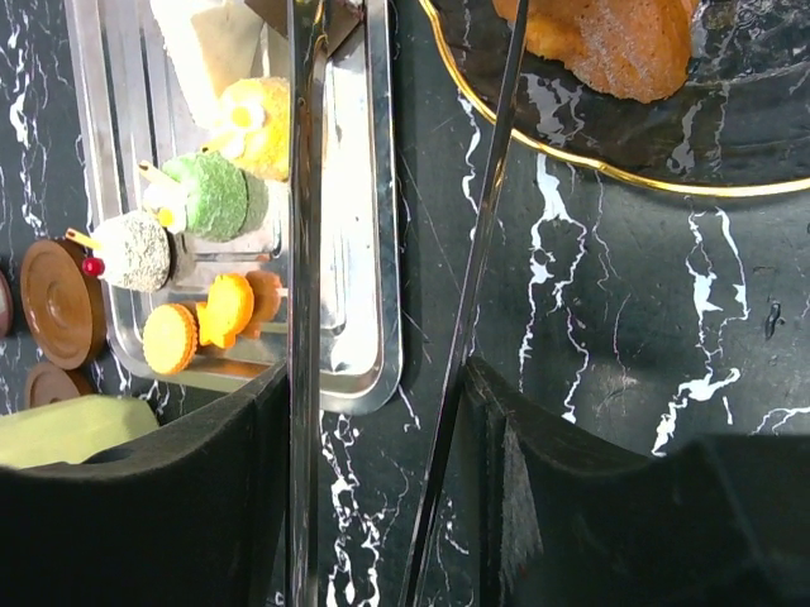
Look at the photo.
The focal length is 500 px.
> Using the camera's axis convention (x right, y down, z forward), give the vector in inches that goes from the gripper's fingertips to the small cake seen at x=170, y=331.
-5.9, 0.0, 7.3
